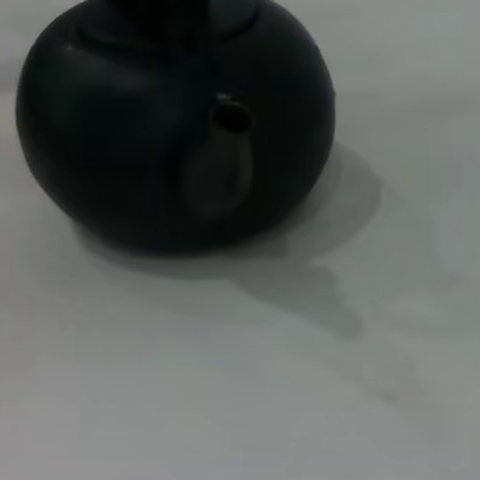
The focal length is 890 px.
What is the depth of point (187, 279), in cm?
36.4
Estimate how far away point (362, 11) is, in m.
0.59
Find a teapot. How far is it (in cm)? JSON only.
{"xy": [172, 113], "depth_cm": 31.9}
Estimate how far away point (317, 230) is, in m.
0.39
